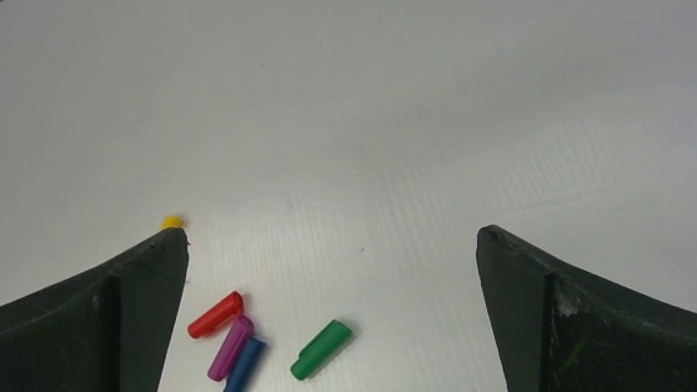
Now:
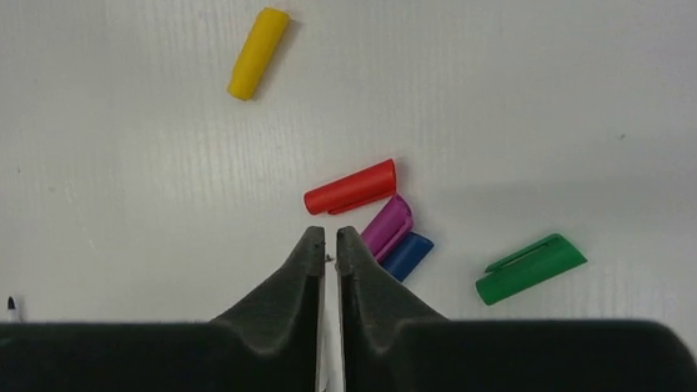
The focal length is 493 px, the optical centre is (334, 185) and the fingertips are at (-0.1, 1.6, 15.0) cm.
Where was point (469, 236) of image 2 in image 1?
[288, 335]
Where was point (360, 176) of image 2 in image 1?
[219, 305]
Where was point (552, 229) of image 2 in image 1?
[334, 318]
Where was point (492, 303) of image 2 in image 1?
[303, 379]
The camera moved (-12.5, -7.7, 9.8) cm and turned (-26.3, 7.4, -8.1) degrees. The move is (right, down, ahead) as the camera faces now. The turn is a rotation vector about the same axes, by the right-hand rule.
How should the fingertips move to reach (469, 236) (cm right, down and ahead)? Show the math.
Same point in image 1: (288, 335)
Lens distortion: small
Corrected for the turn = (288, 335) rotated by (26.3, -7.4, 8.1) degrees = (219, 92)
Shift in x = 219 - 469 = -250 px
Pixels from centre = 219 - 334 = -115 px
Depth = (focal length * move right - pixels from centre * move ahead) / shift = (493 * (-12.5) - (-115) * 9.8) / (-250) = (-6162.5 - (-1127)) / (-250) = -5035.5 / (-250) = 20.1 cm
Right of the camera = (x - centre x) * depth / focal length = (469 - 334) * 20.1 / 493 = 5.5 cm
Down from the camera = (y - centre y) * depth / focal length = (236 - 185) * 20.1 / 493 = 2.1 cm
From the fingertips = (right, down, depth) - fingertips = (5.5, 2.1, 20.1) - (-0.1, 1.6, 15.0) = (5.6, 0.5, 5.1) cm
Would closing now pinch that exact spot? no
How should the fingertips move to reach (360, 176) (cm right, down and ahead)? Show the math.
Same point in image 1: (219, 305)
Lens distortion: small
Corrected for the turn = (219, 305) rotated by (26.3, -7.4, 8.1) degrees = (148, 52)
Shift in x = 148 - 360 = -212 px
Pixels from centre = 148 - 334 = -186 px
Depth = (focal length * move right - pixels from centre * move ahead) / shift = (493 * (-12.5) - (-186) * 9.8) / (-212) = (-6162.5 - (-1822.8)) / (-212) = -4339.7 / (-212) = 20.5 cm
Right of the camera = (x - centre x) * depth / focal length = (360 - 334) * 20.5 / 493 = 1.1 cm
Down from the camera = (y - centre y) * depth / focal length = (176 - 185) * 20.5 / 493 = -0.4 cm
From the fingertips = (right, down, depth) - fingertips = (1.1, -0.4, 20.5) - (-0.1, 1.6, 15.0) = (1.2, -2.0, 5.5) cm
Would closing now pinch that exact spot? no
